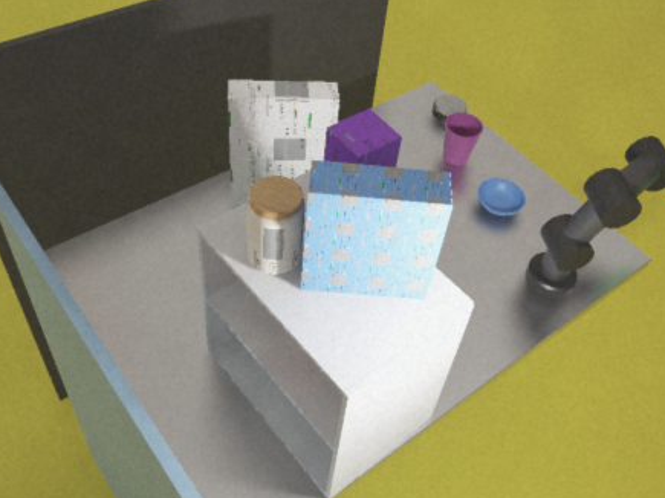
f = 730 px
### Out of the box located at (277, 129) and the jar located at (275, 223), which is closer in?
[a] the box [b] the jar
b

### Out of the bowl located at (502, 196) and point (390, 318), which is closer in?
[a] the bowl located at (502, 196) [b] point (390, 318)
b

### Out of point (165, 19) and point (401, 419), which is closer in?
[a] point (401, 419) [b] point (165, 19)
a

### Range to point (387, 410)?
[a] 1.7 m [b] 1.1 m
b

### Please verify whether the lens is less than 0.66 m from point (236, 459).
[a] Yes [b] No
b

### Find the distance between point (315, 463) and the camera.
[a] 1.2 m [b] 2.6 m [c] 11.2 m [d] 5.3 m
a

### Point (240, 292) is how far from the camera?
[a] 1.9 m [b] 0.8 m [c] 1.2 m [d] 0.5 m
c

